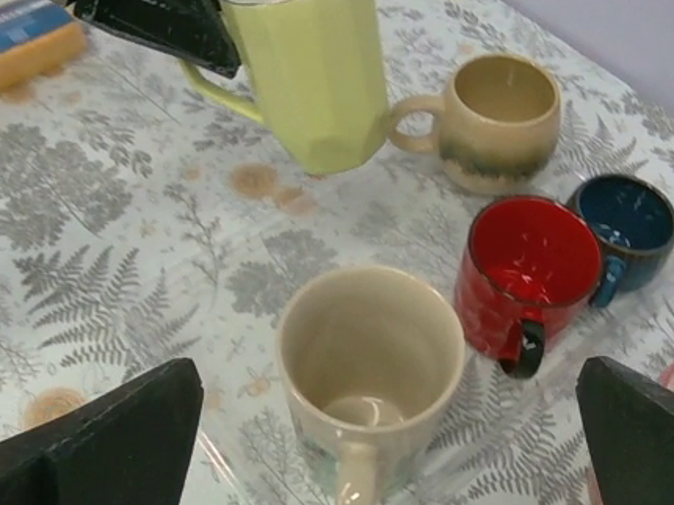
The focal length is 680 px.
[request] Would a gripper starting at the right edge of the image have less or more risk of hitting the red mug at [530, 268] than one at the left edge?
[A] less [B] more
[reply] B
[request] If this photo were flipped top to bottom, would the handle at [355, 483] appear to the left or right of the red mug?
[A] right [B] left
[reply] B
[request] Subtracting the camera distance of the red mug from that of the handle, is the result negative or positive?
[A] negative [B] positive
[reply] A
